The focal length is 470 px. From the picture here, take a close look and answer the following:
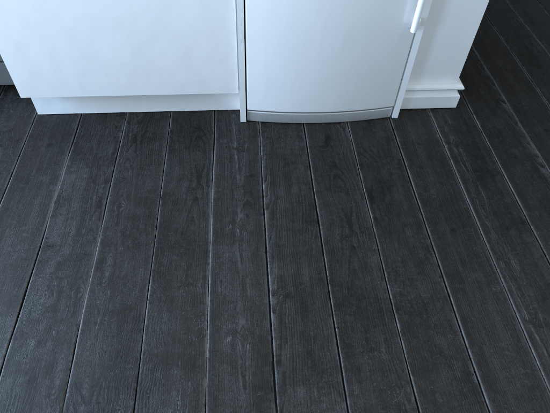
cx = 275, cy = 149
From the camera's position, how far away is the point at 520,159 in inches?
69.1

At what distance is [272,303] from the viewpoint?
4.40 ft

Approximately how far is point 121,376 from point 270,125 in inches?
39.3

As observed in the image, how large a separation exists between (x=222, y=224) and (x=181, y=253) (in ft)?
0.52

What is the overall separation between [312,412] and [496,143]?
1.20 metres

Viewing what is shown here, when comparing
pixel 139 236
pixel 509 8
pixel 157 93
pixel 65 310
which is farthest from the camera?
pixel 509 8

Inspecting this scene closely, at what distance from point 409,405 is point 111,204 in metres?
1.05

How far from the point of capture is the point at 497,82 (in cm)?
207

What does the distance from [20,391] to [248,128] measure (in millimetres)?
1082

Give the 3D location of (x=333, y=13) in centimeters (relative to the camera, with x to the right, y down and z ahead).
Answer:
(19, -43, 150)

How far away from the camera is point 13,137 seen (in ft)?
5.78

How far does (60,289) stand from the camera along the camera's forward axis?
4.44ft

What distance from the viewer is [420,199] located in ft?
5.29

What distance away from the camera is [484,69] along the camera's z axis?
6.98 feet

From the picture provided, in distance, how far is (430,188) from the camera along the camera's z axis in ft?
5.40

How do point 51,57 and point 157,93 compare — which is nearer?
point 51,57

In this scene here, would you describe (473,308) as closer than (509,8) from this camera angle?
Yes

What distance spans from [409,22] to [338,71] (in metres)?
0.28

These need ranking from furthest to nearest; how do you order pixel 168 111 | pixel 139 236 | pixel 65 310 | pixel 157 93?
pixel 168 111 → pixel 157 93 → pixel 139 236 → pixel 65 310

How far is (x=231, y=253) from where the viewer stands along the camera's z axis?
4.74 ft

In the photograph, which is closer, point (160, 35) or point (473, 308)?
point (473, 308)

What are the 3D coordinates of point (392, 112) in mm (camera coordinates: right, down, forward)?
(468, -150, 1876)

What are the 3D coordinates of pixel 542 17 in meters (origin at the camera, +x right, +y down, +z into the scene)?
(1.39, -0.69, 2.45)
